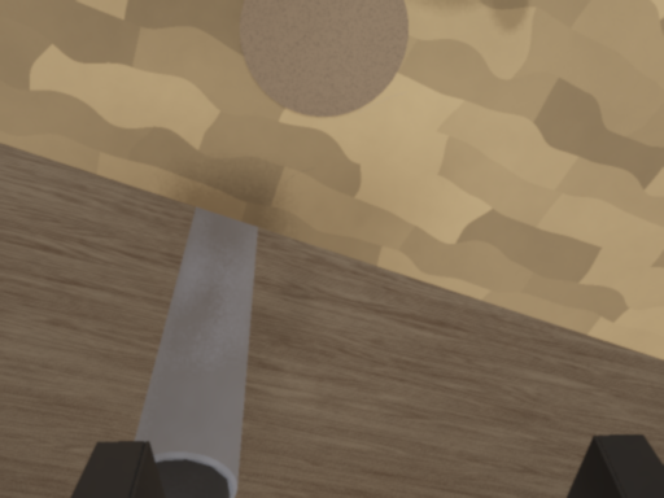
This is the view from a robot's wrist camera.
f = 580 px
Q1. need distance the coaster @ <323, 51> to the spot at <470, 22>
Report lengths in m. Leave out the unit.
A1. 0.077

Q2. Distance of the coaster @ <323, 51> from the lens? Report lengths in m. Leave out the unit.
A2. 0.295

Q3. Tell me which of the spot at <397, 192> and the spot at <470, 22> is more distant from the lens.
A3. spot at <397, 192>

